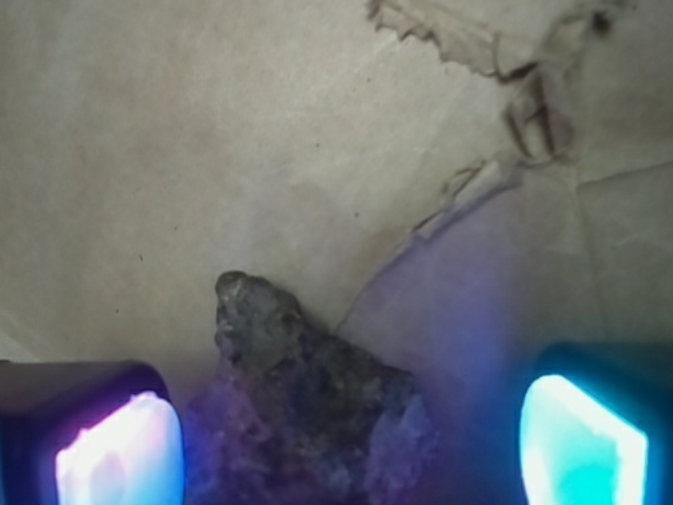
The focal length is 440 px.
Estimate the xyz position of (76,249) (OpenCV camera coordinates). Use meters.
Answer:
(-0.050, -0.001, 0.083)

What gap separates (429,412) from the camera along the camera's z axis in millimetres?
78

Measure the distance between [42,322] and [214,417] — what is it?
4.2 cm

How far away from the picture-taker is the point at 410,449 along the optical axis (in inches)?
2.98

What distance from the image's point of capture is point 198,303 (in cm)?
8.1

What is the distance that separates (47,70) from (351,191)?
0.206ft

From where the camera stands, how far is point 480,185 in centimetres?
7.0

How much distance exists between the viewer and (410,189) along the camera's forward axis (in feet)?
0.237

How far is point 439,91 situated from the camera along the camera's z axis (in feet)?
0.228

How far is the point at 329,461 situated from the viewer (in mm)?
73

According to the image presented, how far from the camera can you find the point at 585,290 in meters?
0.071

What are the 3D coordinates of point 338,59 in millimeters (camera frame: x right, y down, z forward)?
(0, -32, 71)

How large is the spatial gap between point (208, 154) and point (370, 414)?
0.052 meters

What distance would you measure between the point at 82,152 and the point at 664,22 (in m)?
0.100

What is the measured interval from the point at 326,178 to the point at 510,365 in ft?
0.146

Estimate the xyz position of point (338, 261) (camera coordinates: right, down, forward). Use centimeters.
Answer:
(0.0, 0.2, 7.6)

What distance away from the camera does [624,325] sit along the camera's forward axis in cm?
7.0

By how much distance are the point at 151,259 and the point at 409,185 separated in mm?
49
